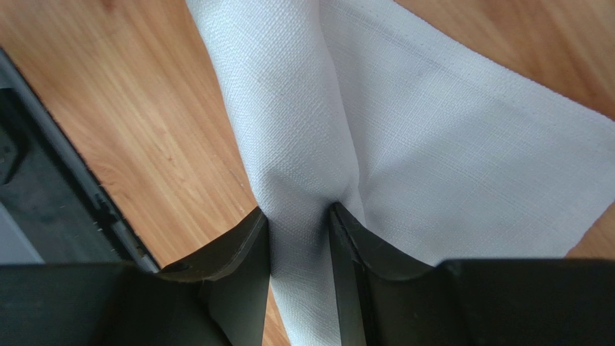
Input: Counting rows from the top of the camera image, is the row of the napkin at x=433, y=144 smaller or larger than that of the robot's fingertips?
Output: smaller
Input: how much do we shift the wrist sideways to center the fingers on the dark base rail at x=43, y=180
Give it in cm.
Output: left: 23.1 cm
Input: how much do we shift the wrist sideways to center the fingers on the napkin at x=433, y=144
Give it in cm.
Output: right: 5.6 cm
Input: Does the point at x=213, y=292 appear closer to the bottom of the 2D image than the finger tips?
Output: yes
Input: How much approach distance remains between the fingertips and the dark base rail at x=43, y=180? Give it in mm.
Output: 85 mm
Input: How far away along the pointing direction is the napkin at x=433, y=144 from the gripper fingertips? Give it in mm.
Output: 10 mm
